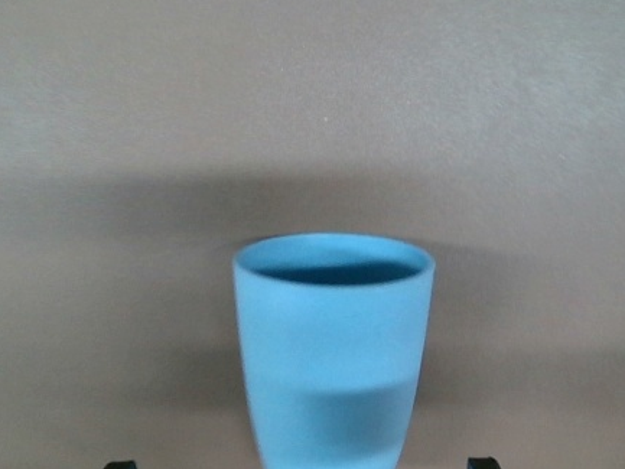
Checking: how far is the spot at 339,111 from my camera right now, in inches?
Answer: 9.4 inches
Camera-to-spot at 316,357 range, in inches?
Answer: 8.0 inches
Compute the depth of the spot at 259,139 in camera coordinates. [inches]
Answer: 9.7 inches
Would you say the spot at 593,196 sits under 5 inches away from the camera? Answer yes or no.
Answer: no
